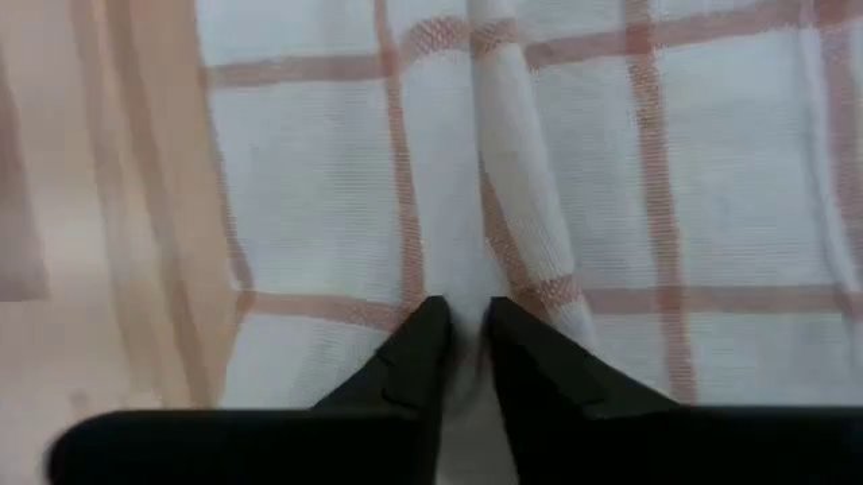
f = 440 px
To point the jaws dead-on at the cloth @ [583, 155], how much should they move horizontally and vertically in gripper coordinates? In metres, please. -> Go 0.031 metres right and 0.037 metres up.
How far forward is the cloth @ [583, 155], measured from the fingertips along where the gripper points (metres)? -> 0.024 metres ahead.
